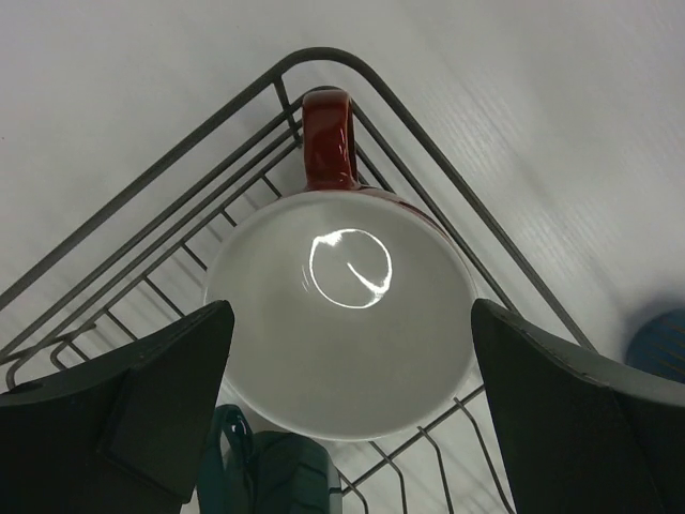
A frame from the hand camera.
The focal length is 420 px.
Prompt: The dish rack at column 132, row 265: still ahead of the fingertips after they advance 40 mm in the direction they face?
Response: Yes.

Prompt: Estimate how far from the lens the big red patterned cup at column 350, row 293 is.
Response: Somewhere near 243 mm.

Prompt: In a straight line, how far is the red handle at column 326, row 109 from the fingertips?
Response: Around 77 mm to the red handle at column 326, row 109.

Prompt: The gripper needs to line up with the dish rack at column 132, row 265; what side-to-side move does that take?
Response: Should be 132 mm left.

